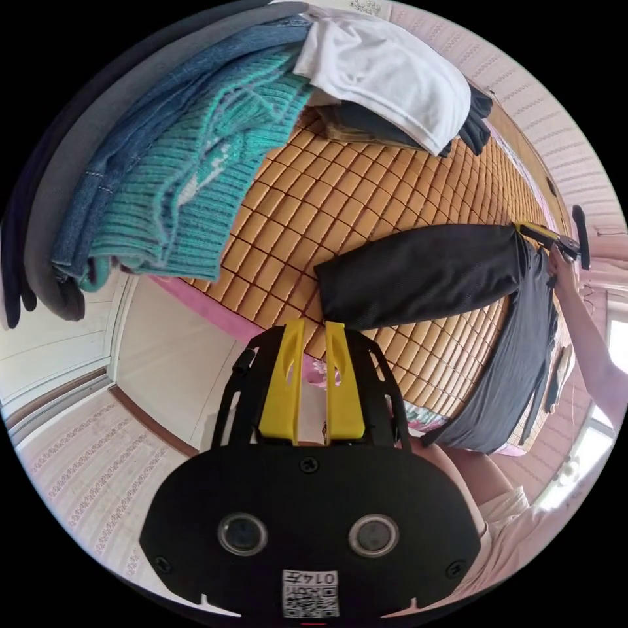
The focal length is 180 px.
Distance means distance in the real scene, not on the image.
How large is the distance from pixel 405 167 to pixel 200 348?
0.957 m

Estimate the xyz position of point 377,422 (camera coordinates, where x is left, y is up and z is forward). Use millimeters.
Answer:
(-23, -39, 63)

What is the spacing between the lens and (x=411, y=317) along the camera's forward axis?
0.231 metres

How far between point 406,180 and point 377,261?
6.17 inches

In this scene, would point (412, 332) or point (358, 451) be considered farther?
point (412, 332)

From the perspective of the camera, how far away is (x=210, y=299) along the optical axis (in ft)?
0.705

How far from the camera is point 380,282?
220 mm

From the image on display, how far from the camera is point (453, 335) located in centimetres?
25.3

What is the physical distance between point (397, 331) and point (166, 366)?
41.91 inches

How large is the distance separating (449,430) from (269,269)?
452 millimetres

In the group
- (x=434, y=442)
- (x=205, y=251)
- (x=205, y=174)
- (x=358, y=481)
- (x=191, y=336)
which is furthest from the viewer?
(x=191, y=336)

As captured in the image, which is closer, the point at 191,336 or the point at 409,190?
the point at 409,190

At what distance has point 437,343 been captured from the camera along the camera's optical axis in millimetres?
249

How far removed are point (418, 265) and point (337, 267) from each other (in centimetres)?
11.6

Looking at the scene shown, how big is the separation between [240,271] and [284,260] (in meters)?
0.057

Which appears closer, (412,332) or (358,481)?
(358,481)

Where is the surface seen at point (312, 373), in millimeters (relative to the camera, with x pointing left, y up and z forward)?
(7, -76, 257)

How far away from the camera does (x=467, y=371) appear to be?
27.0 centimetres

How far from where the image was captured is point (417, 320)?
23.5cm

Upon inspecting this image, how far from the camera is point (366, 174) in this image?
0.689 feet

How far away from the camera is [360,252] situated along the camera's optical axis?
0.708 ft

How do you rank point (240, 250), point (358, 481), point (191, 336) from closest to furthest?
point (358, 481) → point (240, 250) → point (191, 336)

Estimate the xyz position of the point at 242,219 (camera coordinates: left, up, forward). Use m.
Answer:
(0.096, 0.130, 0.205)
